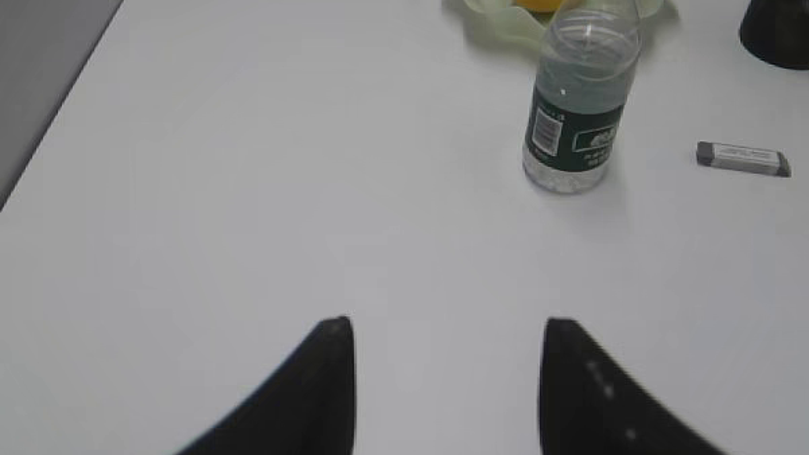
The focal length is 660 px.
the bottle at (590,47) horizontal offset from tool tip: 85 mm right.
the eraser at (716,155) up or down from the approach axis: Down.
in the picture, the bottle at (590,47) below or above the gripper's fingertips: Above.
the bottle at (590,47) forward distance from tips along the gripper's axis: 279 mm.
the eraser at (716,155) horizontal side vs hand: Right.
